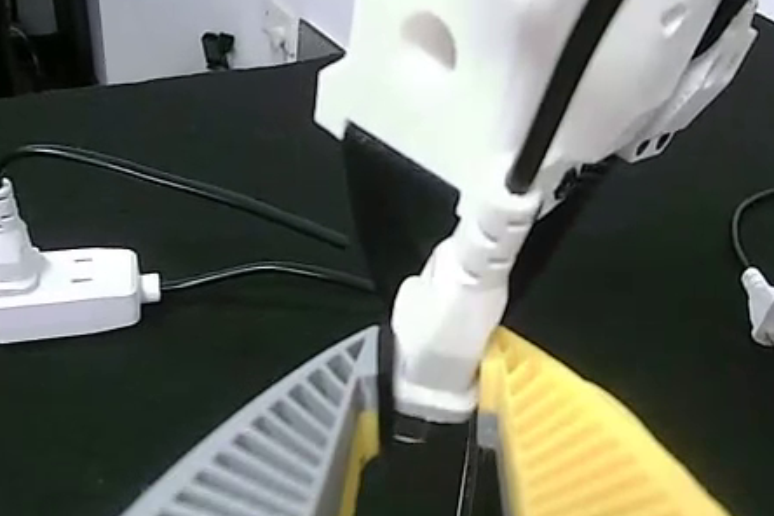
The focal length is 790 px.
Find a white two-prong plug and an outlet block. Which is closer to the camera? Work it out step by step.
White two-prong plug: at (441, 319), depth: about 12.0 cm
Outlet block: at (58, 291), depth: about 28.3 cm
Compare the depths: 12.0 < 28.3
Closer to the camera: white two-prong plug
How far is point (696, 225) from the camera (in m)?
0.41
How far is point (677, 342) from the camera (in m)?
0.34
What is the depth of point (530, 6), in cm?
9.9
